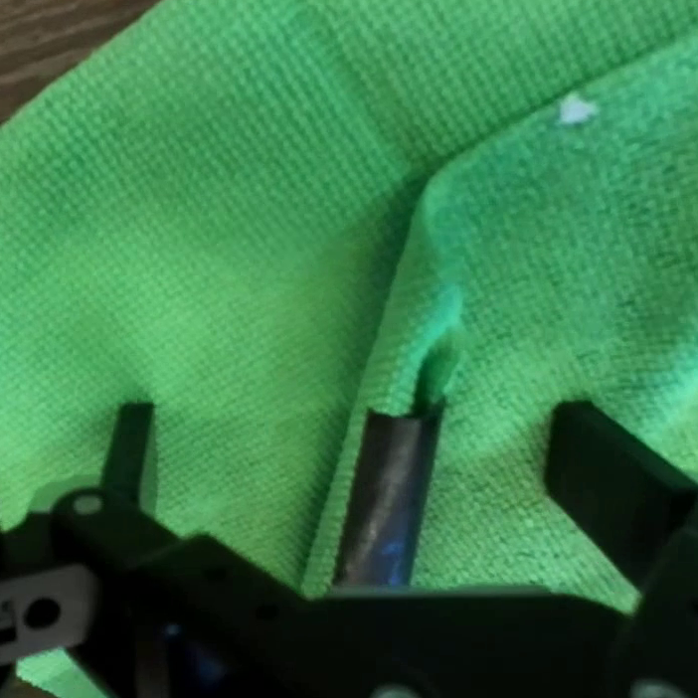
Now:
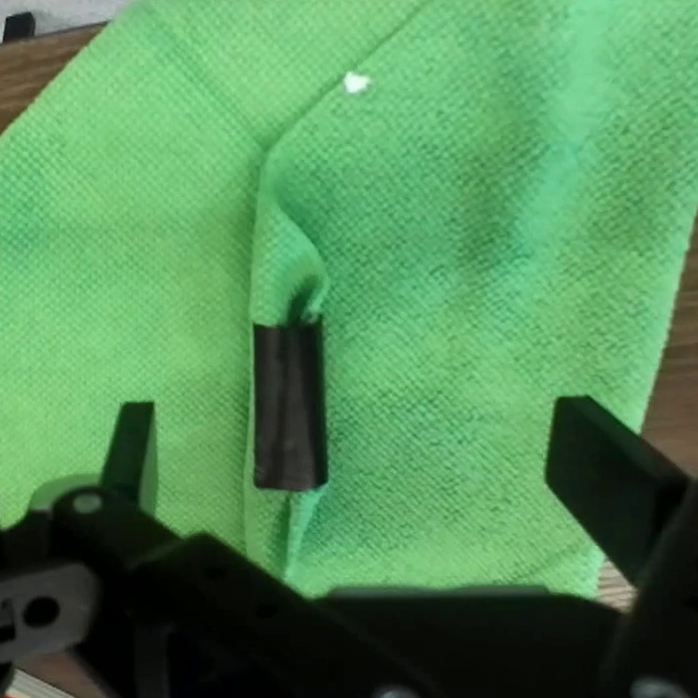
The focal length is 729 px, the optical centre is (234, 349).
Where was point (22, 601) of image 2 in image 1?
on the gripper
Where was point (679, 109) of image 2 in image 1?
out of view
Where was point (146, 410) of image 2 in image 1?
on the gripper
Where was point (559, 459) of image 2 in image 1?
on the gripper
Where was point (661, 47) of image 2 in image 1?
out of view
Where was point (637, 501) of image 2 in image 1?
on the gripper
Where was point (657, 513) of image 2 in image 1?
on the gripper
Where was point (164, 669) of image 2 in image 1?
on the gripper
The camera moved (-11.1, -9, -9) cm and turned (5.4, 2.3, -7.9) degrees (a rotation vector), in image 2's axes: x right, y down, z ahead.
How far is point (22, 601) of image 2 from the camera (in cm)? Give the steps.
Same point in image 1: it moves with the camera, so can't triangulate
Depth by eye ≈ 10.9 cm
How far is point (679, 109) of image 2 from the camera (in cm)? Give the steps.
Same point in image 1: out of view, so can't triangulate
Depth by eye ≈ 18.1 cm
